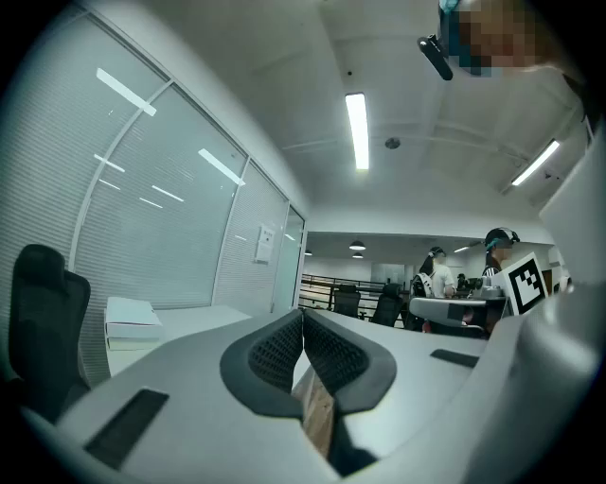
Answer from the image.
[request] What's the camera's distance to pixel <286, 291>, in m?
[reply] The depth is 2.74 m.
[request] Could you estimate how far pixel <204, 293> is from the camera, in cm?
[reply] The camera is 112 cm from pixel <204, 293>.
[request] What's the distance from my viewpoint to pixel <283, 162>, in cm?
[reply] About 226 cm from the camera.
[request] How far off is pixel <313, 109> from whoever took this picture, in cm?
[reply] About 183 cm from the camera.
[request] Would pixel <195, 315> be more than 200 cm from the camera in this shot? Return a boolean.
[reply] false
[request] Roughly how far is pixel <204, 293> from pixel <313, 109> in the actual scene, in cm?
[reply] Best guess: 293 cm.
